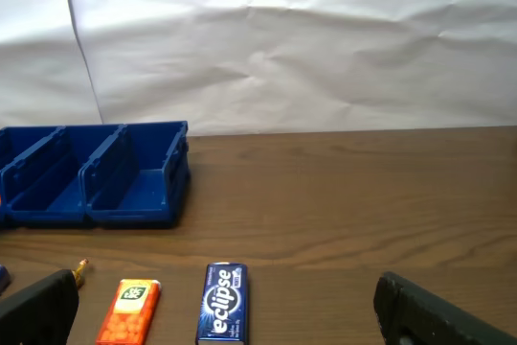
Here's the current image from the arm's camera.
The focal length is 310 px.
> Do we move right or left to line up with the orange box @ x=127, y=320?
Hmm, left.
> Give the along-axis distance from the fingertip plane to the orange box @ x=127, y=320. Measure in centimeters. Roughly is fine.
Something like 10 centimeters.
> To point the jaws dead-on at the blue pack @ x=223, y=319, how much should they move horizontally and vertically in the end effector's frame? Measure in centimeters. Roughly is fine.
The alignment correction needed for the blue pack @ x=223, y=319 in the end effector's frame is 1 centimeter left and 14 centimeters down.
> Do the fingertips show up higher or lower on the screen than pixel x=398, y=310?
In the 2D image, the fingertips appear higher than pixel x=398, y=310.
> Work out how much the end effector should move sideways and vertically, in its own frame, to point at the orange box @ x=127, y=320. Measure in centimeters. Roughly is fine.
Move the gripper 9 centimeters left and 16 centimeters down.
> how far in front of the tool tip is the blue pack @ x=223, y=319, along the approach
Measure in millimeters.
About 90 millimeters along the axis.
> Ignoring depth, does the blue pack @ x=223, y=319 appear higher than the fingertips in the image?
No.
